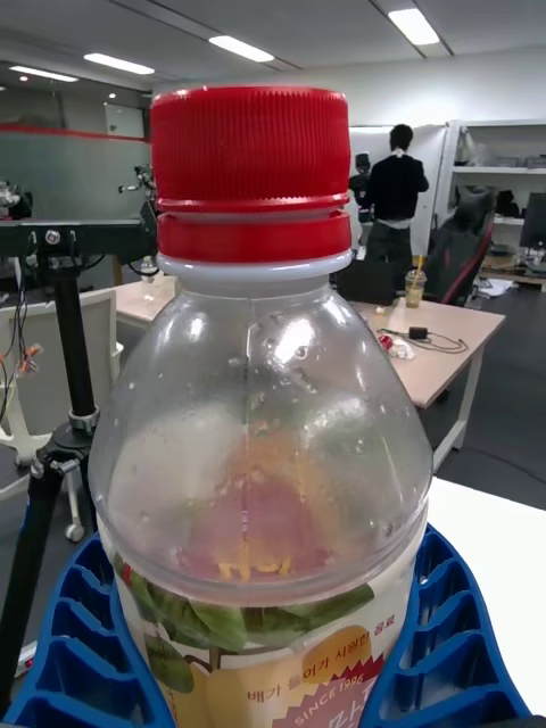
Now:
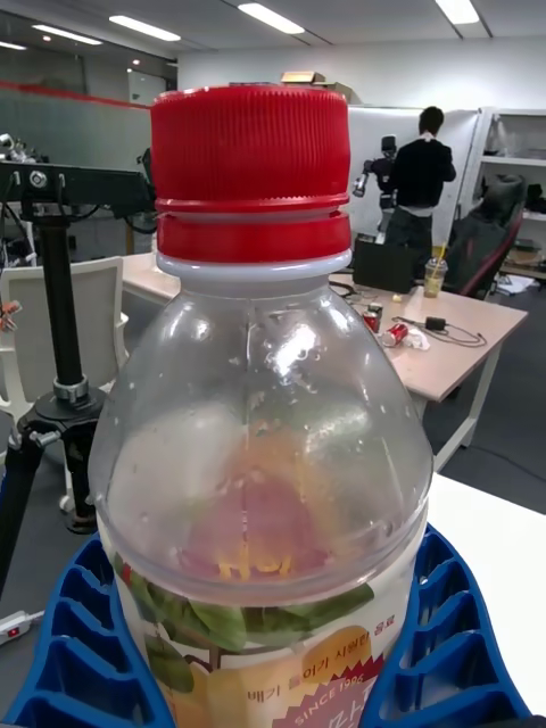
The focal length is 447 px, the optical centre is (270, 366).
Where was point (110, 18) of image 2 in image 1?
[86, 56]
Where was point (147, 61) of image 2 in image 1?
[123, 94]
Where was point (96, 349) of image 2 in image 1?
[94, 379]
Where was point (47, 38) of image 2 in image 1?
[24, 78]
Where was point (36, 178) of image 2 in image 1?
[51, 236]
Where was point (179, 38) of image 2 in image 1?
[153, 71]
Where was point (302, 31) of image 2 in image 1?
[272, 58]
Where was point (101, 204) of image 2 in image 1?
[109, 254]
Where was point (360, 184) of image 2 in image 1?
hidden
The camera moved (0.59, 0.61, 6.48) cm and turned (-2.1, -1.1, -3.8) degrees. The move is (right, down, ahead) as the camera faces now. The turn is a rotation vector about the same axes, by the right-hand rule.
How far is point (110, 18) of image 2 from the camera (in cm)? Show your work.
In image 1: (86, 56)
Lens distortion: small
With the camera's turn undone = (86, 56) rotated by (2.1, 1.1, 3.8) degrees = (113, 22)
Shift in y = 22 − 18 = 4 px, too small to triangulate
Depth by eye ≈ 599.3 cm
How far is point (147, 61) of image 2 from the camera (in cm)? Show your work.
In image 1: (123, 94)
Lens distortion: small
With the camera's turn undone = (123, 94) rotated by (2.1, 1.1, 3.8) degrees = (148, 64)
Shift in y = 64 − 61 = 3 px, too small to triangulate
Depth by eye ≈ 689.3 cm
